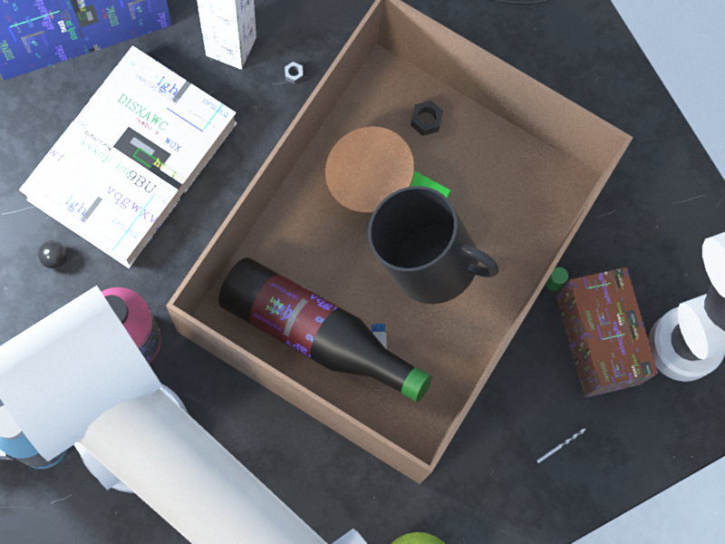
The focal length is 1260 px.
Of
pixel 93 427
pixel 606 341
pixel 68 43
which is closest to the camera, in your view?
pixel 93 427

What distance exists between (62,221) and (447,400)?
45.3 centimetres

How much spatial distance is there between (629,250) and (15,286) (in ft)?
2.171

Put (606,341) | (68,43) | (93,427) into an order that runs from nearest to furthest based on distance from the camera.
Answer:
(93,427)
(606,341)
(68,43)

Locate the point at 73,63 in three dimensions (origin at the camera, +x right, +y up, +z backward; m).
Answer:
(-0.321, 0.231, -1.406)

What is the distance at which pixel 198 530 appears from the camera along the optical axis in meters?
0.912

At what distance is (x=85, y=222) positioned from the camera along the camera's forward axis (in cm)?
132.8

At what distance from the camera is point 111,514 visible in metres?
1.284

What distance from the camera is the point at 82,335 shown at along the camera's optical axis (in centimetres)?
86.0

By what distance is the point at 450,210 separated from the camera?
1.244 meters

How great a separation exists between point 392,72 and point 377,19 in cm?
8.3

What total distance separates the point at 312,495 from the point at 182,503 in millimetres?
410

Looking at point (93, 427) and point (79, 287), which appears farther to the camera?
point (79, 287)

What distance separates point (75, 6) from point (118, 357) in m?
0.569

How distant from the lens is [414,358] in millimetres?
1337

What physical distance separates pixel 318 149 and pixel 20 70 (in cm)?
33.9

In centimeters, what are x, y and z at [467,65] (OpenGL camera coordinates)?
(11.2, 22.0, -134.8)

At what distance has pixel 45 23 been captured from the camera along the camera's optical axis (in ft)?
4.305

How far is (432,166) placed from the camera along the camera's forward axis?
1.393m

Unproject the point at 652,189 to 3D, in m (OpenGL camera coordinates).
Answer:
(0.322, 0.091, -1.402)

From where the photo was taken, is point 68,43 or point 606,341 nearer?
point 606,341

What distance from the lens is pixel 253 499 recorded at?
3.026 ft

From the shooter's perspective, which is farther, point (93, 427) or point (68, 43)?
point (68, 43)
